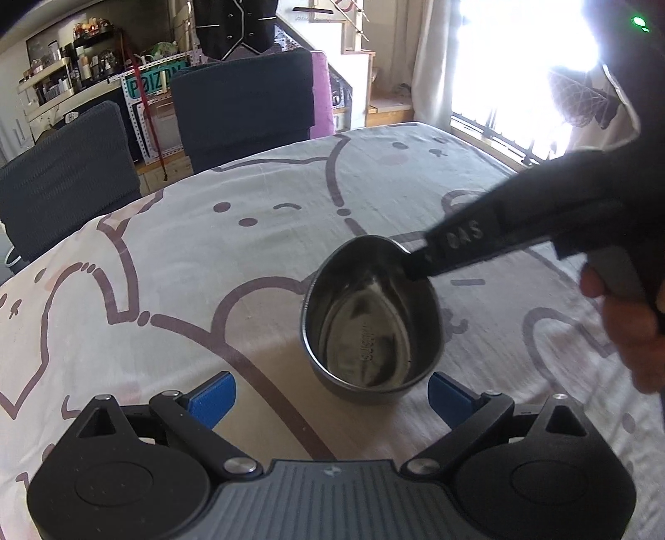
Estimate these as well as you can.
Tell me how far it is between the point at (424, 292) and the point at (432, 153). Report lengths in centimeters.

About 32.0 centimeters, straight-line.

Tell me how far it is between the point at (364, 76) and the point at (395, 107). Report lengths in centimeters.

About 44.7 centimeters, straight-line.

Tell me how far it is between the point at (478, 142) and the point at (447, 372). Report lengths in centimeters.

About 263.8 centimeters, straight-line.

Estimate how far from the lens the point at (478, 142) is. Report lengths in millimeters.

About 2129 millimeters from the camera.

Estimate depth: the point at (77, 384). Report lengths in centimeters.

Depth: 18.7 centimeters.

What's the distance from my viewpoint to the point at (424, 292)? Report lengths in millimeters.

Roughly 196 millimeters.

